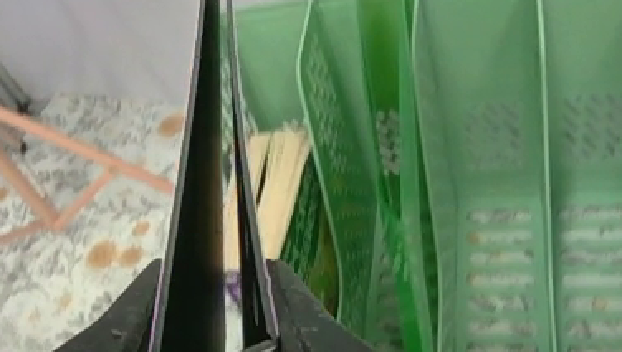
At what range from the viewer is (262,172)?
55.3 centimetres

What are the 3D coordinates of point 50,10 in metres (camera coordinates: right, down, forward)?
(-0.331, -0.210, 0.875)

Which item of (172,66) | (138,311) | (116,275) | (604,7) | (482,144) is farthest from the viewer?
(172,66)

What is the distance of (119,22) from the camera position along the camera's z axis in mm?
845

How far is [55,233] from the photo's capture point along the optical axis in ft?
2.81

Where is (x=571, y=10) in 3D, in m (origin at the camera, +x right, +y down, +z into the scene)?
(0.183, -0.118, 0.538)

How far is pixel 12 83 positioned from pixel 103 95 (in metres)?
0.17

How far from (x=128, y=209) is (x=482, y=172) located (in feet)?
1.35

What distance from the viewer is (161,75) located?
2.977ft

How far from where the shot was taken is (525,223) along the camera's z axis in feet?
2.31

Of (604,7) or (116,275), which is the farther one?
(116,275)

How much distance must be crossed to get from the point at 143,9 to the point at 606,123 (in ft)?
1.63

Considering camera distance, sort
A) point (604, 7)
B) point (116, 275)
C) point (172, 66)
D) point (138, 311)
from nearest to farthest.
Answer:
1. point (138, 311)
2. point (604, 7)
3. point (116, 275)
4. point (172, 66)

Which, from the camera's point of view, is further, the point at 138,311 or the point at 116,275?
the point at 116,275

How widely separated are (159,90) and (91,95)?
0.438ft

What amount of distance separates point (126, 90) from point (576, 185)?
580mm

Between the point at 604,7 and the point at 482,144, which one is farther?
the point at 482,144

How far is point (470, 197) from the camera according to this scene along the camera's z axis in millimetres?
725

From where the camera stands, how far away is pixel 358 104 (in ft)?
2.06

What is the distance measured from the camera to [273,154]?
561 mm

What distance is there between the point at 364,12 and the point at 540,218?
278mm

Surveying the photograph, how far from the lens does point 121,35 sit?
2.854 feet

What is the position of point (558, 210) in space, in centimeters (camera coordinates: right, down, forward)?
(22.8, 3.3, 70.1)
